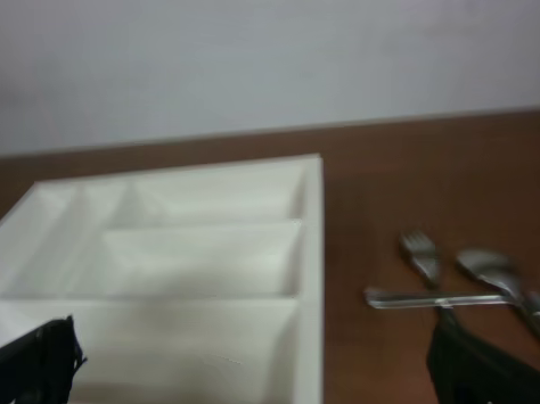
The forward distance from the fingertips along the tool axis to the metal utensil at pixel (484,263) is 22.4 cm.
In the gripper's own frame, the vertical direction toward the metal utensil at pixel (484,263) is down.
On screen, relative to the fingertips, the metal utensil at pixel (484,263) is higher.
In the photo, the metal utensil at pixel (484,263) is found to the right of the gripper.
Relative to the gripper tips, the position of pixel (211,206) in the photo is higher.
